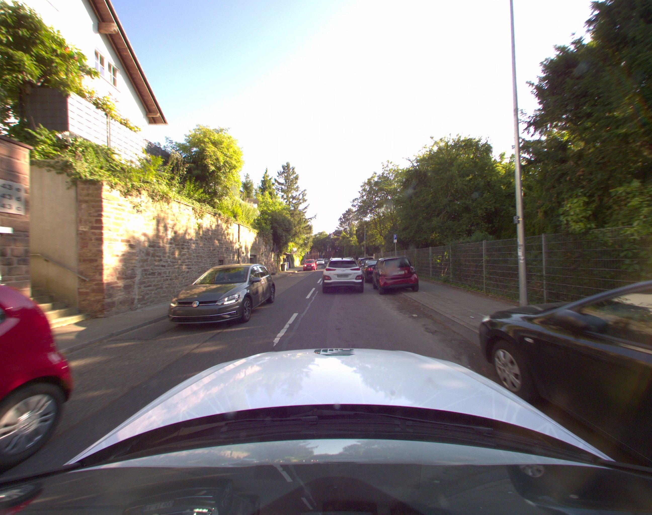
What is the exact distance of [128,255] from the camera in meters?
7.37

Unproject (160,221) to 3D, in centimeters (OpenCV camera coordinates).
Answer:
(-595, -120, 856)

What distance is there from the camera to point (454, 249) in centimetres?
1105

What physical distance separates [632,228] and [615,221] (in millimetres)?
435

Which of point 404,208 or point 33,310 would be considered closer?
point 33,310

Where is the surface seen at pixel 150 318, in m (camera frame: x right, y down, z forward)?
(-4.78, 1.65, 6.48)

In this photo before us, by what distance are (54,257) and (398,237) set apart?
1920 cm

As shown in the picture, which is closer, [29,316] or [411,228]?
[29,316]

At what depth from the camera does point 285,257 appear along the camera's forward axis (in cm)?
3499

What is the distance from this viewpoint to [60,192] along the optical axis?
6.60 meters

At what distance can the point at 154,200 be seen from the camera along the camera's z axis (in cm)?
819

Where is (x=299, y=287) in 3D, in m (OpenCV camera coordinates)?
(-1.66, 1.68, 13.22)

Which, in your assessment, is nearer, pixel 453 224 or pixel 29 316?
pixel 29 316

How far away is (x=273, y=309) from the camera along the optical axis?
24.4 ft

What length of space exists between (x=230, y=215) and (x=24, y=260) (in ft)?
35.7

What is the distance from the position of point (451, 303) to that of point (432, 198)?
999 cm

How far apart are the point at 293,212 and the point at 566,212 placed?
51.0 m

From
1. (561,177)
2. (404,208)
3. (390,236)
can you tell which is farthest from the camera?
(390,236)

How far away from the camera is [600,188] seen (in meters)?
5.13

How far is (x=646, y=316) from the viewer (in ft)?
5.55

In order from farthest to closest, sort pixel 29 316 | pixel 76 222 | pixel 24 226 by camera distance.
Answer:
1. pixel 76 222
2. pixel 24 226
3. pixel 29 316

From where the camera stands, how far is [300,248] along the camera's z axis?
162ft

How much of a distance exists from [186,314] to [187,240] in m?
5.73
